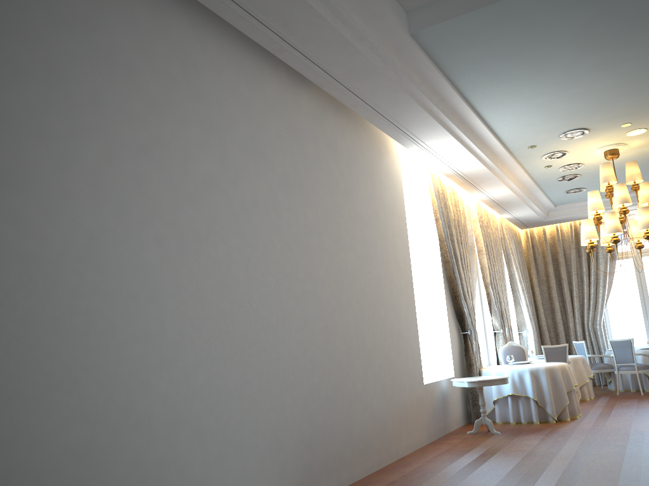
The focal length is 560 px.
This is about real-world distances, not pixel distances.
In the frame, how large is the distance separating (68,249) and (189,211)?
1087 mm

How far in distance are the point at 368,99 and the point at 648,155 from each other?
6521mm

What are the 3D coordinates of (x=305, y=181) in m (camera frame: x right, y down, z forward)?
(-0.20, -0.63, 5.78)

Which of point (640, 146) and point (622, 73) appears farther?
point (640, 146)

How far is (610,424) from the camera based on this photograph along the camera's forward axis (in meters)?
7.93

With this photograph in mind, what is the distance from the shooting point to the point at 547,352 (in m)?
10.4

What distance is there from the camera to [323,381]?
17.9 feet

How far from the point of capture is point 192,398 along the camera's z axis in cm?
393

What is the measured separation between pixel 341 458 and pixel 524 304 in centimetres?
894

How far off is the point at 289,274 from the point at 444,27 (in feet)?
9.27

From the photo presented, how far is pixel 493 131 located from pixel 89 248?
6.52 metres

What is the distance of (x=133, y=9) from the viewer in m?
4.04

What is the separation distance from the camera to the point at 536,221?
13.9m

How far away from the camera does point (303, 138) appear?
5902 millimetres

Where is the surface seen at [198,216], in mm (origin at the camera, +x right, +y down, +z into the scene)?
(-959, -200, 4284)

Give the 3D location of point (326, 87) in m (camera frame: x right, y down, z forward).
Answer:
(0.02, -1.65, 5.96)

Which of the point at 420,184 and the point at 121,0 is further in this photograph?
the point at 420,184

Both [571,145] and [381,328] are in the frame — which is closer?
[381,328]

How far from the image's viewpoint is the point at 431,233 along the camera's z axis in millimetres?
9378

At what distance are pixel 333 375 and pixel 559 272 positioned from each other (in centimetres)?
1044

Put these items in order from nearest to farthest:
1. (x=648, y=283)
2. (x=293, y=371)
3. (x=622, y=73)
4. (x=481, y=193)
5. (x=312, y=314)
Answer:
(x=293, y=371), (x=312, y=314), (x=622, y=73), (x=481, y=193), (x=648, y=283)

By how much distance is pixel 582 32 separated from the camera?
575cm

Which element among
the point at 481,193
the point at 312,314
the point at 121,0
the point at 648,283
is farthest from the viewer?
the point at 648,283
